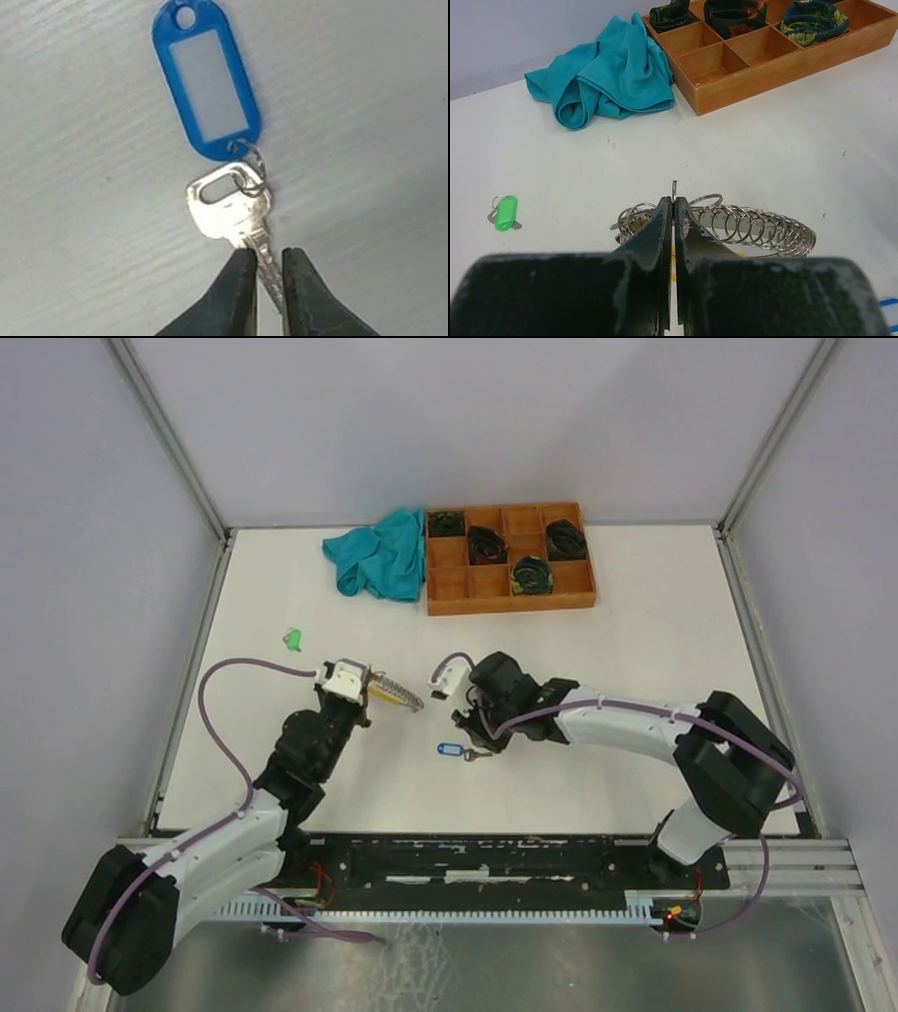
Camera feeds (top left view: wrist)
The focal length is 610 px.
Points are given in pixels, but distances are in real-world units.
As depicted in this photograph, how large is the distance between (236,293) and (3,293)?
12.0 centimetres

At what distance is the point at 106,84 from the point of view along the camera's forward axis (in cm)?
18.2

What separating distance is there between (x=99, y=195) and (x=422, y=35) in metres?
0.107

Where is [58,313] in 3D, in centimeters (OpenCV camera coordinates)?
(-5.4, 4.8, 20.1)

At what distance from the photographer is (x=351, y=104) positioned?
17.3cm

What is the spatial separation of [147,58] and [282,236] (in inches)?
2.61

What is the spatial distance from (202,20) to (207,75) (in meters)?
0.015

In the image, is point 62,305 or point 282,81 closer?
point 282,81

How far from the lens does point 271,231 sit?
18.5 cm

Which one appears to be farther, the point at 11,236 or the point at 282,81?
the point at 11,236

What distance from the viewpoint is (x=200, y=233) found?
0.188m

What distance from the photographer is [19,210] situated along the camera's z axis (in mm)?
195

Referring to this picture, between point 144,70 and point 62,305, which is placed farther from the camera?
point 62,305

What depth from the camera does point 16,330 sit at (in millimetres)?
205

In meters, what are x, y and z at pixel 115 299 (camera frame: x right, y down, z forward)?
(-0.035, 0.043, 0.197)

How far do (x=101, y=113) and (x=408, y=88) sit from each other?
0.090 metres

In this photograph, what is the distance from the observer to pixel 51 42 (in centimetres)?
18.2

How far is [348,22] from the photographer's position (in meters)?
0.168

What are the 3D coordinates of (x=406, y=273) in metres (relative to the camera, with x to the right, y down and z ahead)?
(0.057, 0.033, 0.182)

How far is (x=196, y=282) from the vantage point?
0.630ft

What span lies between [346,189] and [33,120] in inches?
3.79
